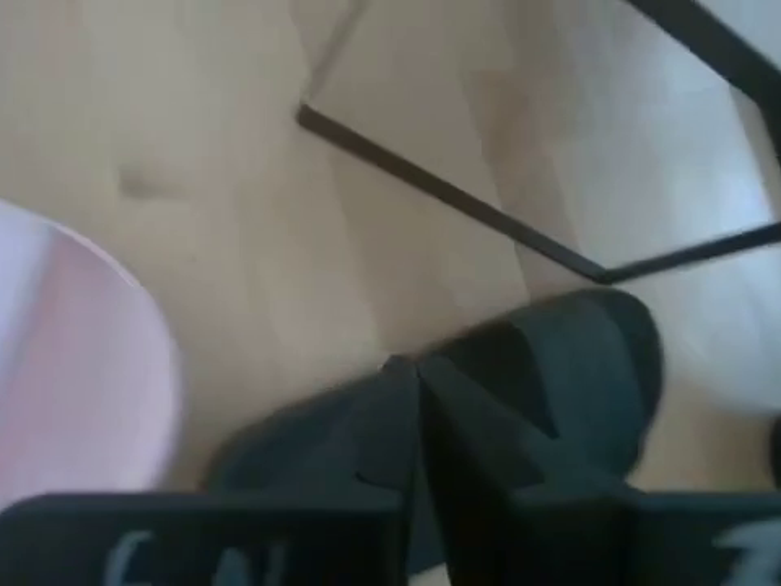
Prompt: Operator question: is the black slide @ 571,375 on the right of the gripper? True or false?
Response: true

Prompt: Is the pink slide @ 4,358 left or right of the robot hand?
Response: left

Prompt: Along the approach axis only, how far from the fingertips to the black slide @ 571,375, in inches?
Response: 4.2 inches

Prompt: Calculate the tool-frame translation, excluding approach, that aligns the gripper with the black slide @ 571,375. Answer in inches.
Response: right by 2.9 inches / down by 2.3 inches

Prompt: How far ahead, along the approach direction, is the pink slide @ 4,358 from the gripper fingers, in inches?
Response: 1.3 inches

